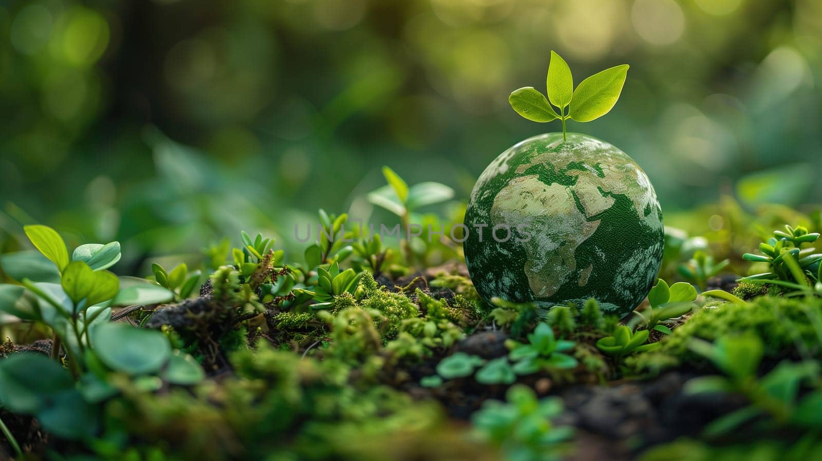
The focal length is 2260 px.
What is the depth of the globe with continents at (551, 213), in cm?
71.3
